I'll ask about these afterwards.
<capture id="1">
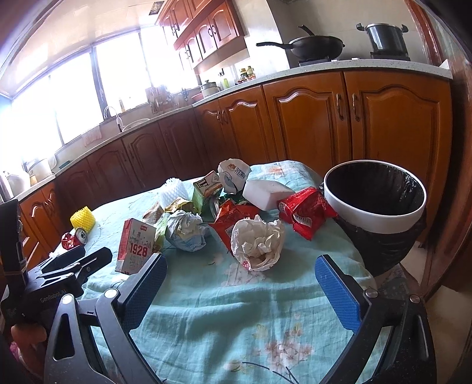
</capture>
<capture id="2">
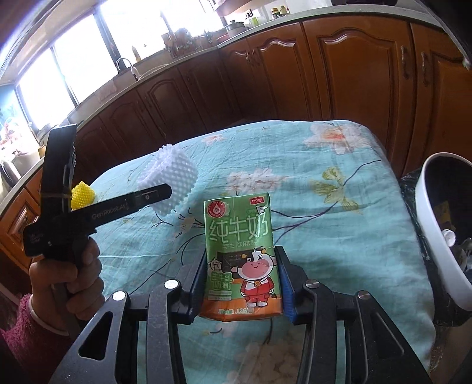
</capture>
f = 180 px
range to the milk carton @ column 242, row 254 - 0.10 meters
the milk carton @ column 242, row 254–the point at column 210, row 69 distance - 1.50 meters
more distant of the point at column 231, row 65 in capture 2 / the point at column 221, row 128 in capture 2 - The point at column 221, row 128 in capture 2
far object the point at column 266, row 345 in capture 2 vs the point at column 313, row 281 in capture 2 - The point at column 266, row 345 in capture 2
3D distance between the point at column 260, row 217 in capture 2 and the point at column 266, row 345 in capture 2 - 0.10 meters
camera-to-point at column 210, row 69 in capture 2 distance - 1.13 meters
